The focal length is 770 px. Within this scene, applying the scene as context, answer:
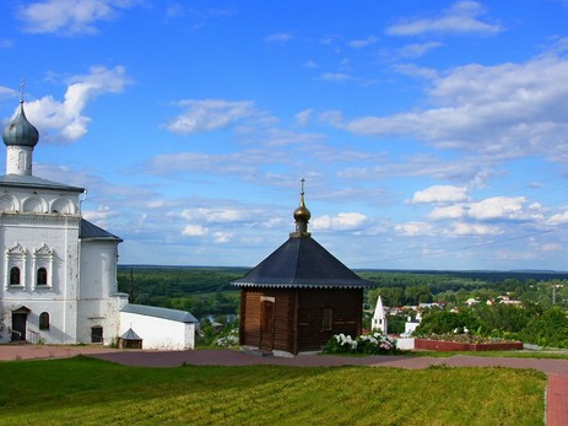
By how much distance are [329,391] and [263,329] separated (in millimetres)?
8277

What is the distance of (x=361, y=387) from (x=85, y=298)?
20700 mm

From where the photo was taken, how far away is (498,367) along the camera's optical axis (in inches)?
604

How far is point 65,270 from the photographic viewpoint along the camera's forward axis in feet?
100

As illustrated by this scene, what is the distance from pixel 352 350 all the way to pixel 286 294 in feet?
7.11

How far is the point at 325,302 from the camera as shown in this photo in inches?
798

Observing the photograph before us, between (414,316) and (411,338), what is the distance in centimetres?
3524

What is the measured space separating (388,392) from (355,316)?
8597mm

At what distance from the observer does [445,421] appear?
32.4 feet

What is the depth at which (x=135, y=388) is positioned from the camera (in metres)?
12.5

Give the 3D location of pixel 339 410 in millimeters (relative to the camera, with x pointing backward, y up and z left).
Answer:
(-10565, -2669, -731)

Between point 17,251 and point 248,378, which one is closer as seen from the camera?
point 248,378

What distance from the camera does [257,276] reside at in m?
20.6

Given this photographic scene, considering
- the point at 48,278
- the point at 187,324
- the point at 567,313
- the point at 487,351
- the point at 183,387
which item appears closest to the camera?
the point at 183,387

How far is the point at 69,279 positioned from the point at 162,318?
5854 mm

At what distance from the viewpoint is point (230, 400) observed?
1115 cm

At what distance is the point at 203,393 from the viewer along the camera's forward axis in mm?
11863

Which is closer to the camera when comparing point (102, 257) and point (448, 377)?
point (448, 377)

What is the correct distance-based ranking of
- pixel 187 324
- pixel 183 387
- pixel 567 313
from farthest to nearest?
1. pixel 567 313
2. pixel 187 324
3. pixel 183 387

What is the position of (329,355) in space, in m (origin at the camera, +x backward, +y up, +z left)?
(-19.47, -3.55, -1.11)

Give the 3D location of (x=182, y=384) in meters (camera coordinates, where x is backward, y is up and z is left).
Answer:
(-12.97, -2.91, 1.73)

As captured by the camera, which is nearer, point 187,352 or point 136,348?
point 187,352

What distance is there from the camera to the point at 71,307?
3061 centimetres
